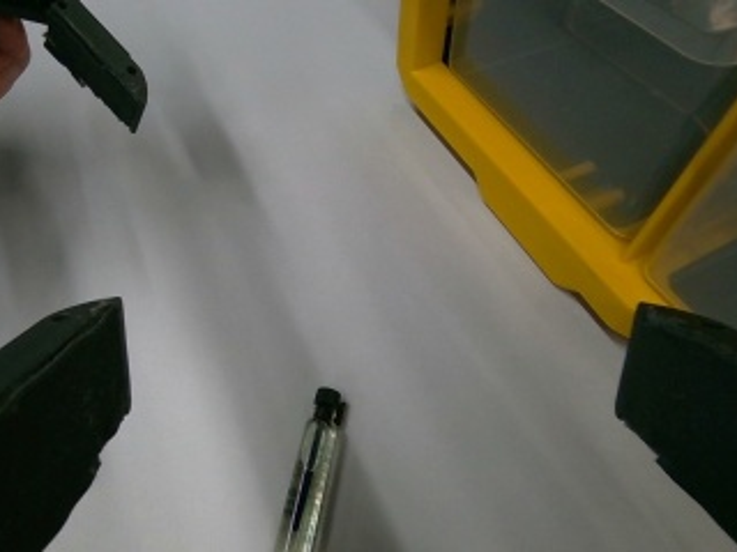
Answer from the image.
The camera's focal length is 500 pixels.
Is pixel (305, 350) nearer the camera than pixel (698, 394), or is it the reverse?
A) pixel (698, 394)
B) pixel (305, 350)
Answer: A
Pixel (609, 65) closer than pixel (360, 293)?
A) No
B) Yes
Answer: B
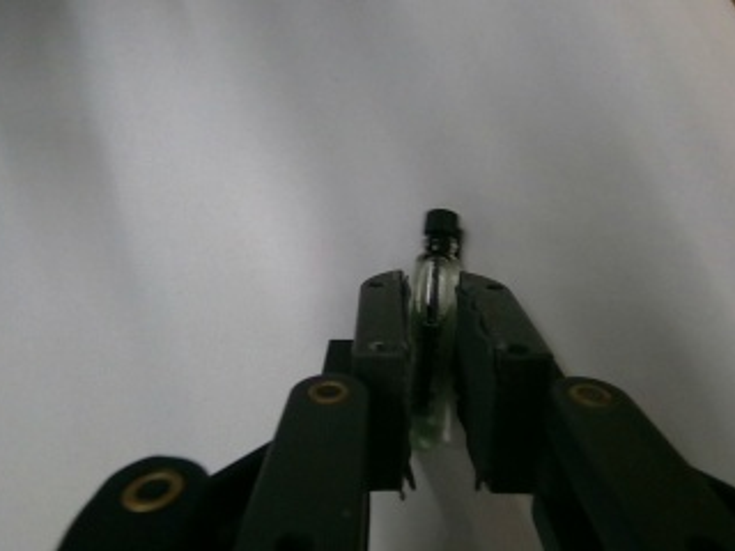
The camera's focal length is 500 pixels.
Pixel (164, 81) closer than pixel (722, 306)?
A) No
B) Yes
Answer: A
